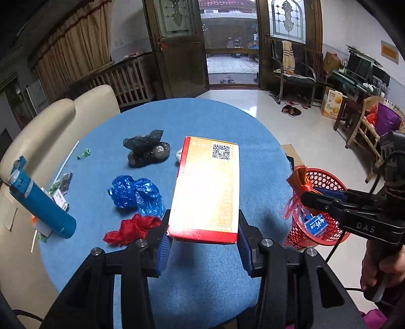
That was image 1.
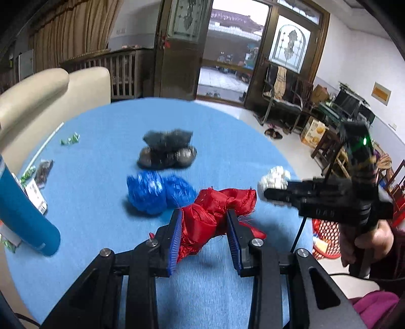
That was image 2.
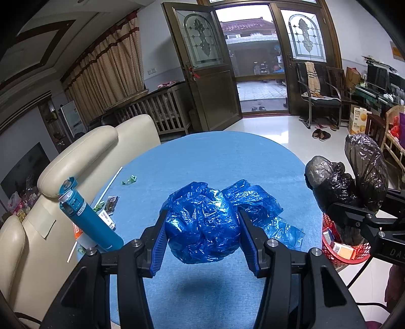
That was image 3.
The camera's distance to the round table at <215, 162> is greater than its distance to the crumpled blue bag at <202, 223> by 0.49 meters.
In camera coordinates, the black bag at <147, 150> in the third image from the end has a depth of 0.38 meters.
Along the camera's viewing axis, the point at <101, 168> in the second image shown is 0.31 meters out.
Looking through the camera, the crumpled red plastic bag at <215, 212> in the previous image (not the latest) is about 0.12 meters away.
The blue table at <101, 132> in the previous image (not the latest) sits 0.41 meters from the camera.
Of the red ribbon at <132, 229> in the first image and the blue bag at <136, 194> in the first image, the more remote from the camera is the blue bag.
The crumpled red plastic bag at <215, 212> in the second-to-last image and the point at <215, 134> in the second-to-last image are 0.39 meters apart.
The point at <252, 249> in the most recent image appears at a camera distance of 0.07 meters.
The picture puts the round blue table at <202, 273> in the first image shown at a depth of 0.22 meters.
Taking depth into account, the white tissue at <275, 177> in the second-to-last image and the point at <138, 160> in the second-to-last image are 0.29 meters apart.
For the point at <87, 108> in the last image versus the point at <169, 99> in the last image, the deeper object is the point at <87, 108> in the last image.
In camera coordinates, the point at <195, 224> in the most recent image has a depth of 0.09 meters.
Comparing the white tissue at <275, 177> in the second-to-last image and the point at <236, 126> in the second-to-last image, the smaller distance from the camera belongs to the white tissue at <275, 177> in the second-to-last image.
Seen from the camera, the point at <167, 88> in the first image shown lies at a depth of 1.79 meters.
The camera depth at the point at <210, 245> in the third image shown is 0.09 meters.
